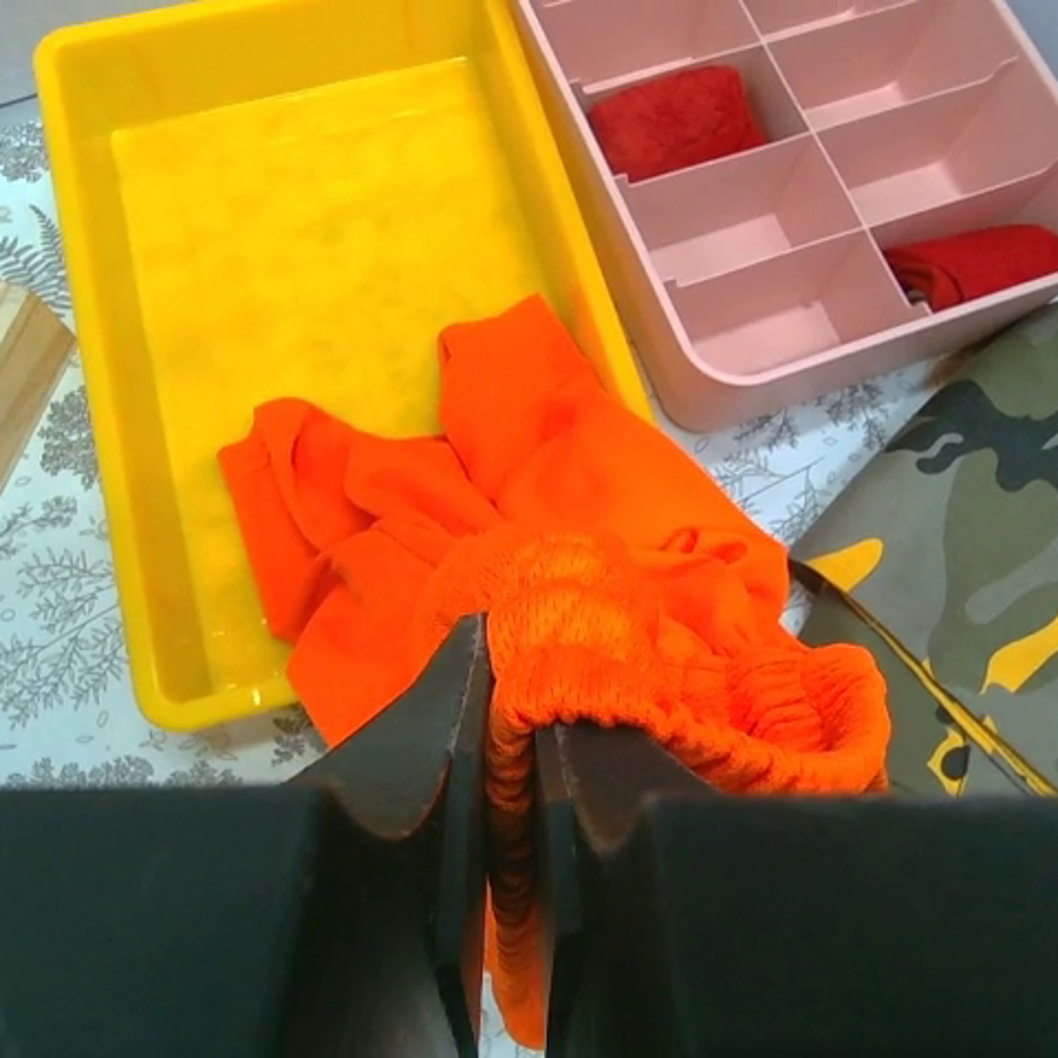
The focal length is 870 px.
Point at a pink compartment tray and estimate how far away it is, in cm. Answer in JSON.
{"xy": [915, 115], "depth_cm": 45.4}
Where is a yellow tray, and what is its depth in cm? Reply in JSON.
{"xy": [303, 186], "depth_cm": 49.4}
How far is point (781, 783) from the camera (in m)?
0.110
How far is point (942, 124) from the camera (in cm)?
47.1
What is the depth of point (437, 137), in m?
0.504
